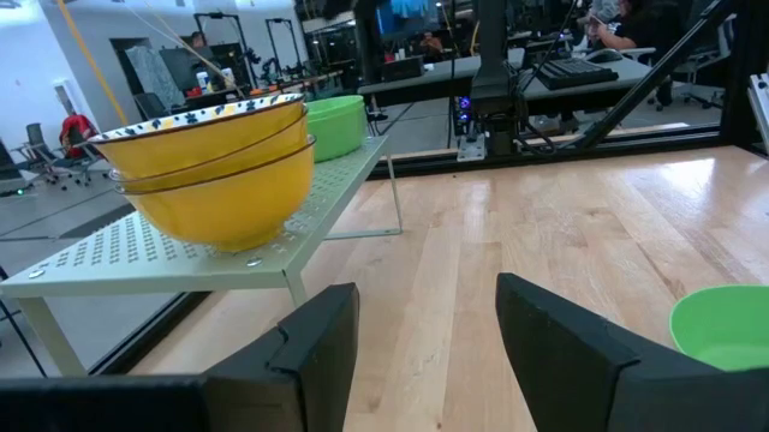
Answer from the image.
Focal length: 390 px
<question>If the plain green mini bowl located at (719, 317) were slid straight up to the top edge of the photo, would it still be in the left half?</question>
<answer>no</answer>
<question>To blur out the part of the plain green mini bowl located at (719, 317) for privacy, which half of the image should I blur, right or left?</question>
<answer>right</answer>
